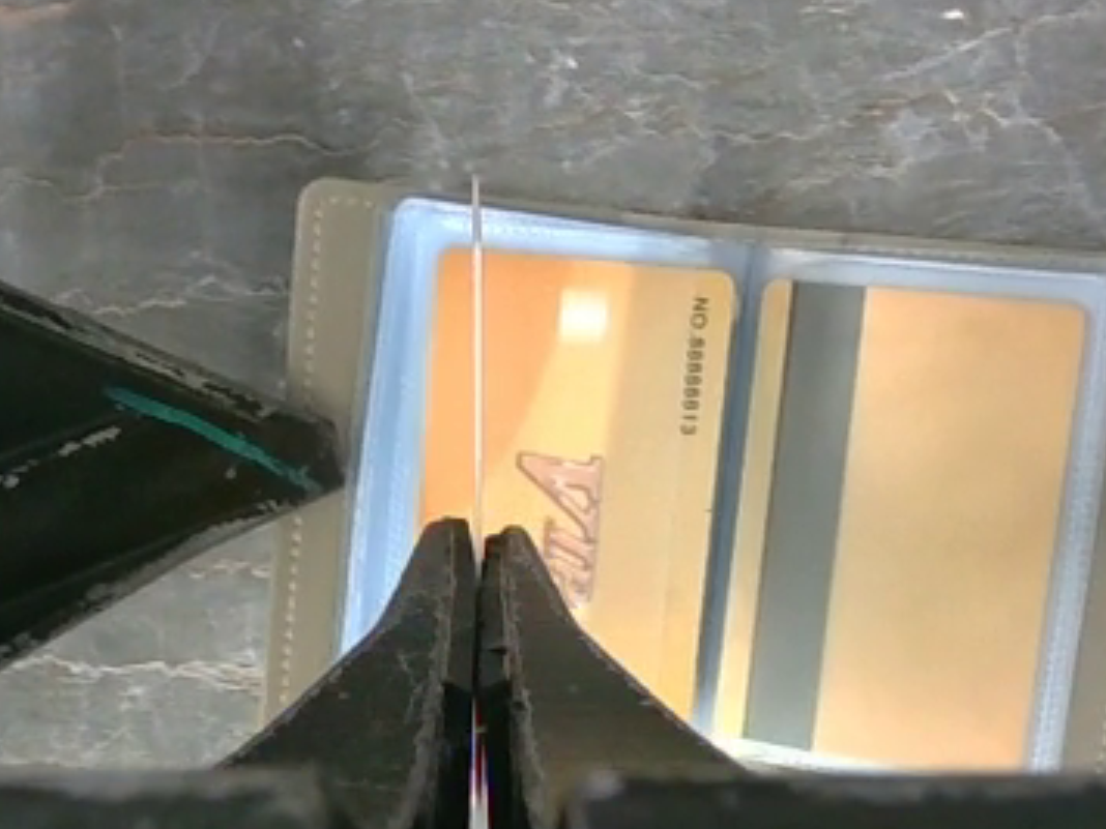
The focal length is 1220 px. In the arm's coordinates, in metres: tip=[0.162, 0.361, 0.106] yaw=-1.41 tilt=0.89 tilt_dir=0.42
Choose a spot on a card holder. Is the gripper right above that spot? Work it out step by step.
Card holder: pixel (946, 541)
Spot straight below the gripper: (607, 493)
Offset right in the picture ≈ 0.059 m
Offset up in the picture ≈ -0.009 m
Picture right, in the arm's axes = (cos(yaw), sin(yaw)) = (cos(-1.41), sin(-1.41)) = (0.160, -0.987)
Picture up, in the arm's axes = (-sin(yaw), cos(yaw)) = (0.987, 0.160)
Move = offset right × picture right + offset up × picture up = 0.059 × (0.160, -0.987) + (-0.009) × (0.987, 0.160) = (0.001, -0.060) m
New position = tip + move = (0.162, 0.361) + (0.001, -0.060) = (0.163, 0.301) m
Length of the move = √(0.001² + (-0.060)²) = 0.060 m
Lined up (within 0.02 m)? 0.060 ≥ 0.02, so no
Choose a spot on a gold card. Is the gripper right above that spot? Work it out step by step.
Gold card: pixel (911, 411)
Spot straight below the gripper: (607, 493)
Offset right in the picture ≈ 0.053 m
Offset up in the picture ≈ 0.015 m
Picture right, in the arm's axes = (cos(yaw), sin(yaw)) = (cos(-1.41), sin(-1.41)) = (0.160, -0.987)
Picture up, in the arm's axes = (-sin(yaw), cos(yaw)) = (0.987, 0.160)
Move = offset right × picture right + offset up × picture up = 0.053 × (0.160, -0.987) + 0.015 × (0.987, 0.160) = (0.023, -0.050) m
New position = tip + move = (0.162, 0.361) + (0.023, -0.050) = (0.185, 0.311) m
Length of the move = √(0.023² + (-0.050)²) = 0.055 m
Lined up (within 0.02 m)? 0.055 ≥ 0.02, so no
